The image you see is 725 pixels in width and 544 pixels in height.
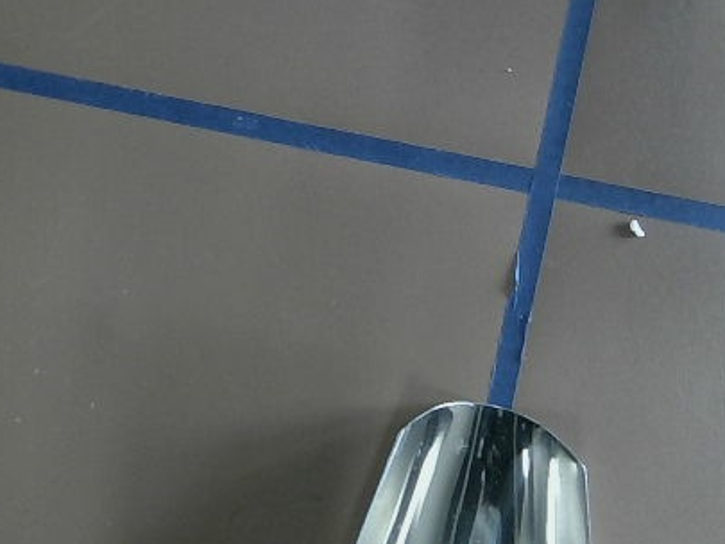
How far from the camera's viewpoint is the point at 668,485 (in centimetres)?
31.3

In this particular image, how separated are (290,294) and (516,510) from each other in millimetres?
118

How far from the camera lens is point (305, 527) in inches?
12.65

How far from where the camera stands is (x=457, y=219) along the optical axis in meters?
0.323

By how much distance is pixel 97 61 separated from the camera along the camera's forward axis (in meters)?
0.336

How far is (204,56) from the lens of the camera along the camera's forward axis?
0.333 metres

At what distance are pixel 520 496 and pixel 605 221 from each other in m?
0.111

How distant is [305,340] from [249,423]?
3.9 cm

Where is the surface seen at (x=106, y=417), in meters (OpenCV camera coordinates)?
(-0.100, 0.057, 0.329)

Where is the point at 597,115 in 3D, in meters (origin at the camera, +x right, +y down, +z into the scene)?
(0.092, -0.062, 0.321)

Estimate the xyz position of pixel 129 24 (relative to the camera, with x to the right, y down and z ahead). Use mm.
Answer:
(-92, -99, 336)

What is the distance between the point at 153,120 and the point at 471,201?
13.0 cm

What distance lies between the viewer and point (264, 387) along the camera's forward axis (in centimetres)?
32.5

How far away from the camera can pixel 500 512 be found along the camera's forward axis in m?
0.296

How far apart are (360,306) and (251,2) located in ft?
0.422

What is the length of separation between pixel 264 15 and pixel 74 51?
7.7 cm

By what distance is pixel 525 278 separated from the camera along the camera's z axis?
1.050 feet

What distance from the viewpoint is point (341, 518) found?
320mm
